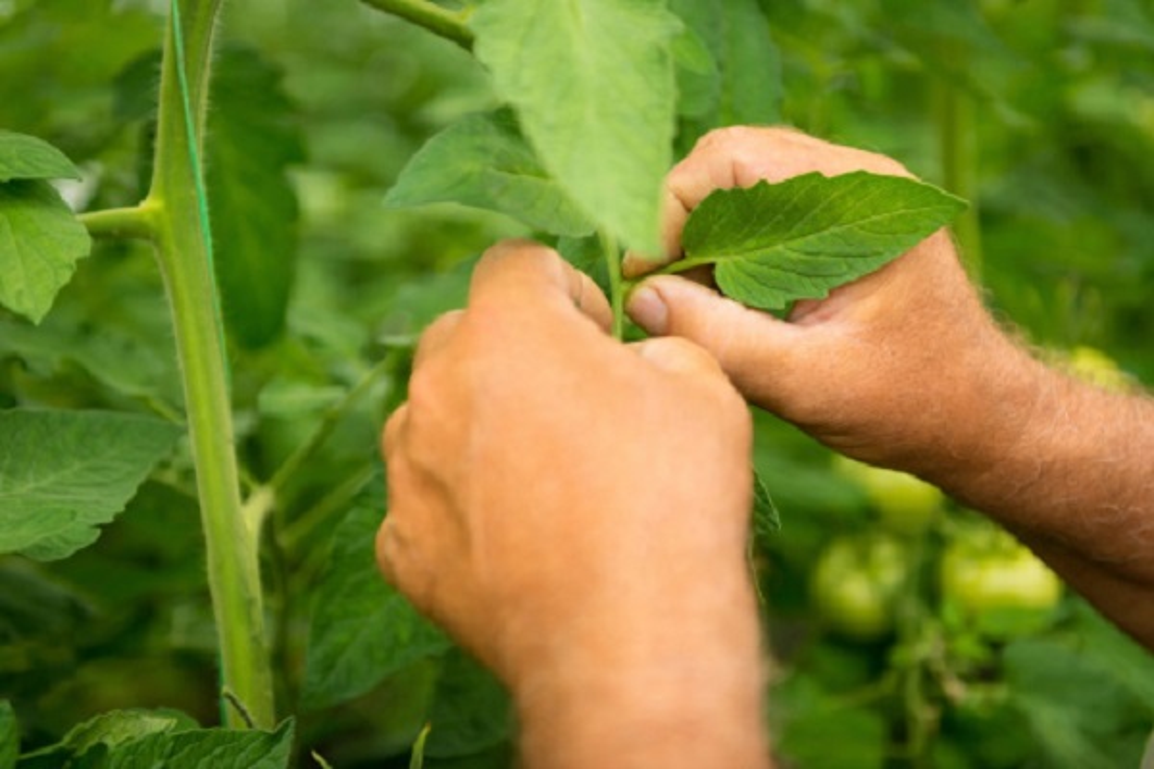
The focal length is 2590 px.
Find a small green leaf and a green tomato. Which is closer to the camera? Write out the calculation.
Small green leaf: pixel (252, 195), depth: about 106.7 cm
Green tomato: pixel (999, 585), depth: about 123.4 cm
Depths: 106.7 < 123.4
Closer to the camera: small green leaf
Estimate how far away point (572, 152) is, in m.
0.724
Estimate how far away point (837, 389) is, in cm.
86.8
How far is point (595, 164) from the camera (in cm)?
72.2
